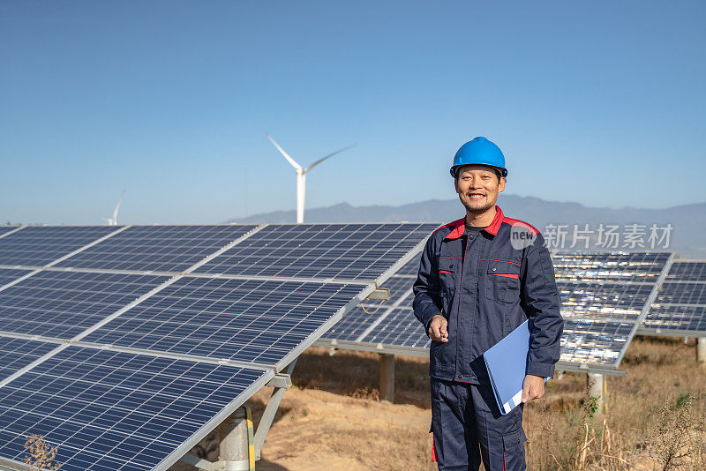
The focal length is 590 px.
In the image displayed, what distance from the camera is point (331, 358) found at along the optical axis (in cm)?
2086

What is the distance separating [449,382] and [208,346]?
4094 millimetres

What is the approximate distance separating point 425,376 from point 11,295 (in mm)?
11623

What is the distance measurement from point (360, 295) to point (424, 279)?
3.07 meters

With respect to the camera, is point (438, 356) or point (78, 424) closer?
point (438, 356)

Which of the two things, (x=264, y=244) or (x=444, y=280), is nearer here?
(x=444, y=280)

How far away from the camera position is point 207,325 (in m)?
8.29

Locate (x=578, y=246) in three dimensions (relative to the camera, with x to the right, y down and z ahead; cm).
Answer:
(328, 16, 863)

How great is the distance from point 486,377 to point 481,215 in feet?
4.09

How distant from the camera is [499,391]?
425 cm

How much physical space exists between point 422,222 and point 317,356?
11.9 meters

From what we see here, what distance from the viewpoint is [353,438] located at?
38.8 ft

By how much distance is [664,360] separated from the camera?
66.3 feet

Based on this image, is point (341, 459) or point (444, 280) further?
point (341, 459)

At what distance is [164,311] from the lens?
8945mm

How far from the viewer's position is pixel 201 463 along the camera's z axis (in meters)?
7.00

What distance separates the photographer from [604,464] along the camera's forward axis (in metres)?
7.48

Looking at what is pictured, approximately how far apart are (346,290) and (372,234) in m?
2.43

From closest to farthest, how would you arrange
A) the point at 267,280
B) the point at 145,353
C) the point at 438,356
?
the point at 438,356, the point at 145,353, the point at 267,280

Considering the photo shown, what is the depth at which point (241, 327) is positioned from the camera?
7965 millimetres

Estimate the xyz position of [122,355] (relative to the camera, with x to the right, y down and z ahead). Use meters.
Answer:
(-3.07, 1.60, 7.91)

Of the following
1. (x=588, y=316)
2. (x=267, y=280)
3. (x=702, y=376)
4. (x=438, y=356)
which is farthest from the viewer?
(x=702, y=376)

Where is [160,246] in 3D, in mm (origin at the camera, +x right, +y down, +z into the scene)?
(-4006, 229, 12344)
